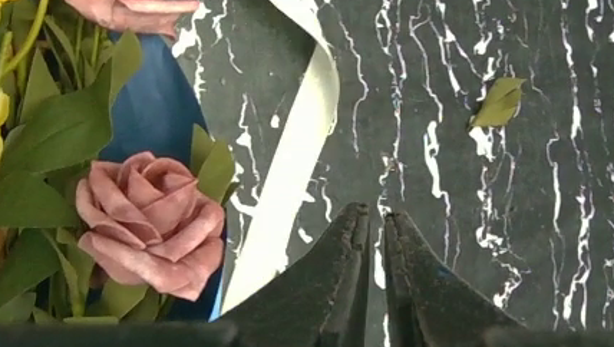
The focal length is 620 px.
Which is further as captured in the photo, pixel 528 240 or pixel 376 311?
pixel 528 240

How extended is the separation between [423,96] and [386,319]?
339 mm

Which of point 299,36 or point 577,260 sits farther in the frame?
point 577,260

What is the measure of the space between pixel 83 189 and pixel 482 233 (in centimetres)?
32.2

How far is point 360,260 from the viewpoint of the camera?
10.9cm

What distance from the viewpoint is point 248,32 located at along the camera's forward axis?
13.04 inches

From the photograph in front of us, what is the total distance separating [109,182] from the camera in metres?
0.20

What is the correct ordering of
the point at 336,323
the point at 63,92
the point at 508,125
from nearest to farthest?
the point at 336,323, the point at 63,92, the point at 508,125

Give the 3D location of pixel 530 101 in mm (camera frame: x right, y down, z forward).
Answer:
(177, -57, 473)

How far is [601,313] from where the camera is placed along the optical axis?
1.820ft

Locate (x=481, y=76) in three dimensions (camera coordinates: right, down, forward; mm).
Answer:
(127, -70, 438)

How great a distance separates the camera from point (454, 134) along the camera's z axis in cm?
42.6

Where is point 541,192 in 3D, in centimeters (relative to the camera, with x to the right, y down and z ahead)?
(19.2, 1.6, 48.9)

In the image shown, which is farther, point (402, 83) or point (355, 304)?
point (402, 83)

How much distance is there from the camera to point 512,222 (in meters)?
0.47

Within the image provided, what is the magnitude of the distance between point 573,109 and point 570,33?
0.213ft

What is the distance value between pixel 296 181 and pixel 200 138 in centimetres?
12.1

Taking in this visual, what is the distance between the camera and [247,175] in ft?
1.11

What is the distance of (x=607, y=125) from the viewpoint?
54.2 cm

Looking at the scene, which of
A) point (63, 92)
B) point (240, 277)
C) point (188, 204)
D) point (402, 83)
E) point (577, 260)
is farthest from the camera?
point (577, 260)

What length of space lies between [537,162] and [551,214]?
1.96 inches

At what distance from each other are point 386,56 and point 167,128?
17.0 centimetres

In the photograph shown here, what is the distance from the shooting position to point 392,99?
391 millimetres
